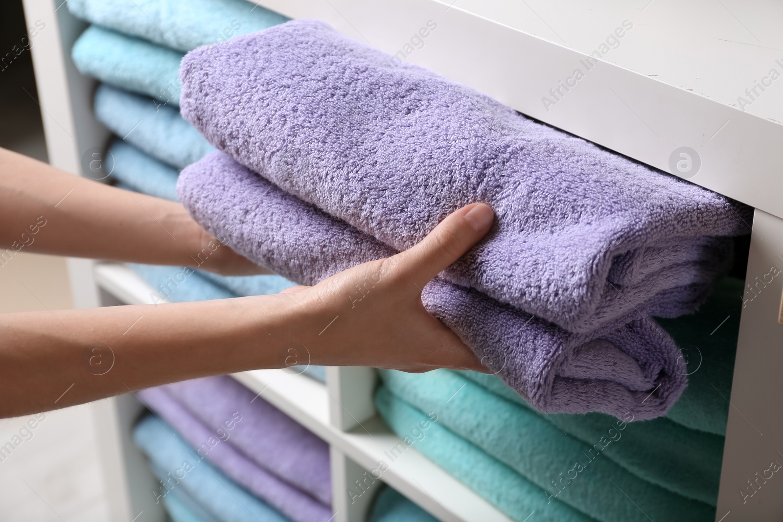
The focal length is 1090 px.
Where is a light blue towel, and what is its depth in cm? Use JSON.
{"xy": [149, 126], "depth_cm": 98.2}
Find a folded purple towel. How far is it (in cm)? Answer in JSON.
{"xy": [449, 165], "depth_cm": 62.5}
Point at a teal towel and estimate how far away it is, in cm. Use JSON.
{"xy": [639, 446], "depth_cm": 74.4}
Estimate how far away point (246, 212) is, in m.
0.732
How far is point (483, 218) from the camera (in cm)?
61.2
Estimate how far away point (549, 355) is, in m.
0.604
